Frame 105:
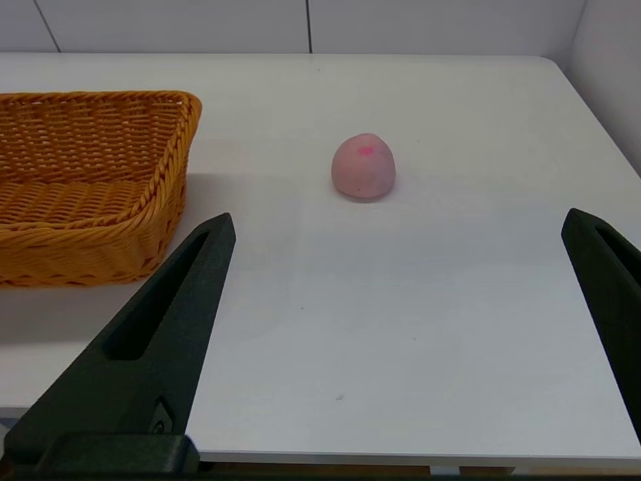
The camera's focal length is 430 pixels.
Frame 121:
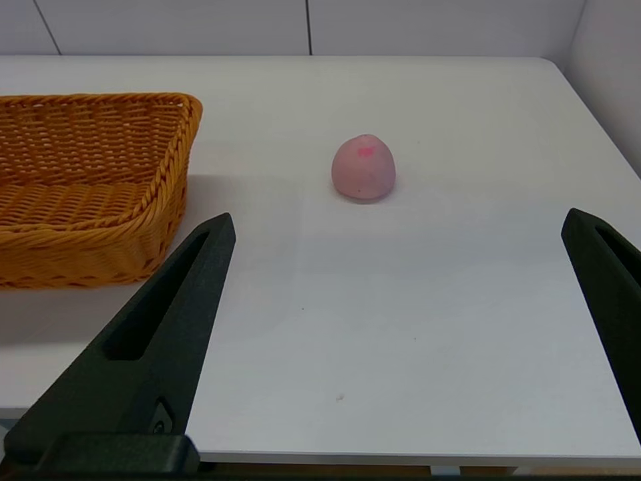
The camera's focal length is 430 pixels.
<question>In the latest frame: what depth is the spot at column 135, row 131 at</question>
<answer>40.2 cm.</answer>
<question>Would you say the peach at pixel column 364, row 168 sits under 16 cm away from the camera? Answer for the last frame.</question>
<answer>No.</answer>
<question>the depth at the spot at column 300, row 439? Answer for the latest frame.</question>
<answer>24.2 cm.</answer>
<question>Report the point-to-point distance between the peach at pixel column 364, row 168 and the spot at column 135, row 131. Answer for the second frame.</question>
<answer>20.8 cm.</answer>
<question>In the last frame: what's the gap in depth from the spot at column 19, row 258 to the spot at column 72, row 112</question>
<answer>9.8 cm.</answer>
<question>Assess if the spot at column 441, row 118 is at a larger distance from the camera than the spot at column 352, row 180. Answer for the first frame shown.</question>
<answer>Yes.</answer>
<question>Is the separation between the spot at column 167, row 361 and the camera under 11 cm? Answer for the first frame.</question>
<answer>Yes.</answer>
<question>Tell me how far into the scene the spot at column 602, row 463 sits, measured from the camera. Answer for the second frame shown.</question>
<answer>22.0 cm.</answer>
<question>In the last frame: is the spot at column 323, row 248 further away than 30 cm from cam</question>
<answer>Yes.</answer>
